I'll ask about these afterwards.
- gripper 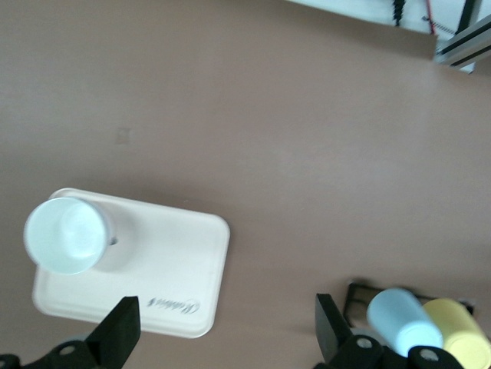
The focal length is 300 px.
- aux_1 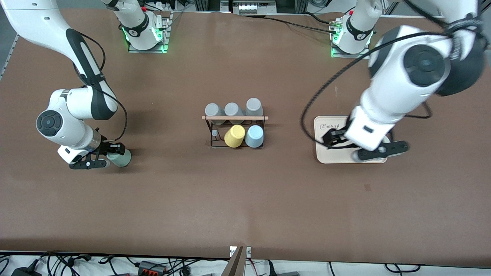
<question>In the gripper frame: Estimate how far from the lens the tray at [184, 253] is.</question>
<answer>Roughly 20.4 inches</answer>
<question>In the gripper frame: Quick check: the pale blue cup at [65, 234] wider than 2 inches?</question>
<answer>Yes</answer>
